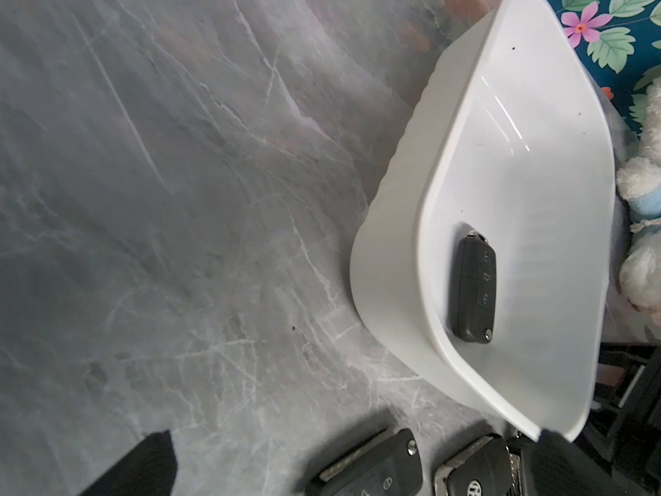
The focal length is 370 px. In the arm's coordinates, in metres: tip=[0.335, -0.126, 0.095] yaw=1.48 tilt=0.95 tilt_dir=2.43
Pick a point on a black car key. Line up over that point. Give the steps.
Black car key: at (358, 493)
Spot straight below the gripper: (239, 408)
Offset right in the picture ≈ 0.054 m
Offset up in the picture ≈ -0.037 m
Picture right, in the arm's axes = (cos(yaw), sin(yaw)) = (cos(1.48), sin(1.48)) = (0.091, 0.996)
Picture up, in the arm's axes = (-sin(yaw), cos(yaw)) = (-0.996, 0.091)
Move = offset right × picture right + offset up × picture up = 0.054 × (0.091, 0.996) + (-0.037) × (-0.996, 0.091) = (0.042, 0.050) m
Target = tip + move = (0.335, -0.126) + (0.042, 0.050) = (0.377, -0.076) m
Length of the move = √(0.042² + 0.050²) = 0.065 m
Lined up before moving (within 0.02 m)? 0.065 ≥ 0.02, so no
